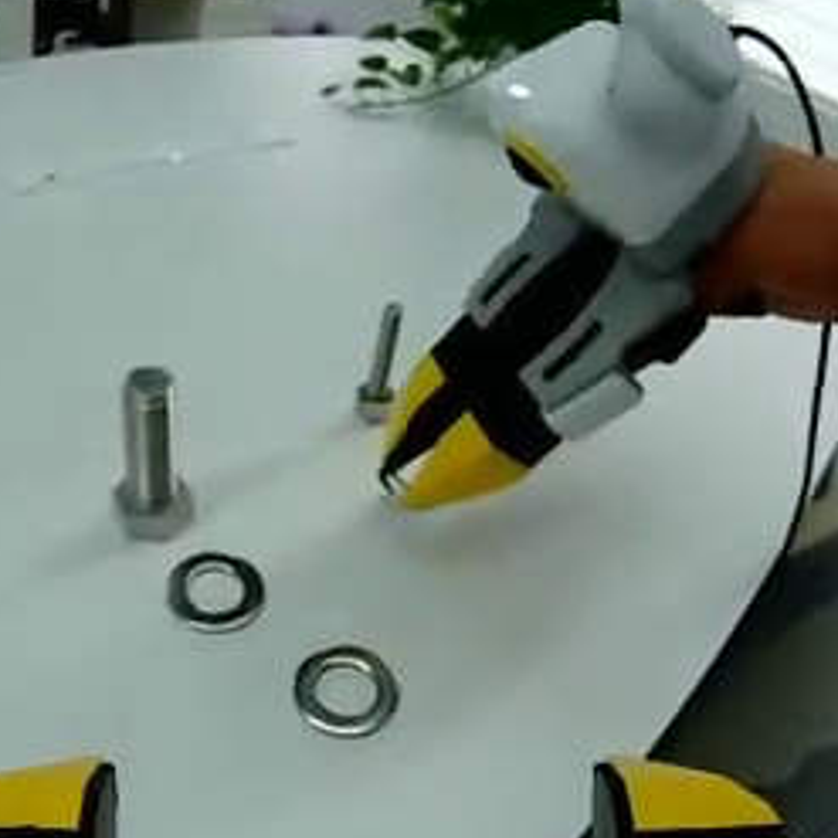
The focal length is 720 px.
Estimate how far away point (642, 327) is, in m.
0.210
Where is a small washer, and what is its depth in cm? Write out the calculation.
Location: (188, 568)
Edge pixels: (167, 593), (262, 593)
Apparent span = 262 - 167 = 95 px
Real span ≈ 3.6 cm
Depth = focal length × real span / apparent span = 720 × 3.6 / 95 = 27.3 cm
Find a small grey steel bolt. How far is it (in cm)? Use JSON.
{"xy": [150, 500], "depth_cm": 27.2}
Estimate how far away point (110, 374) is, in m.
0.355
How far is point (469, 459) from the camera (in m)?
0.250
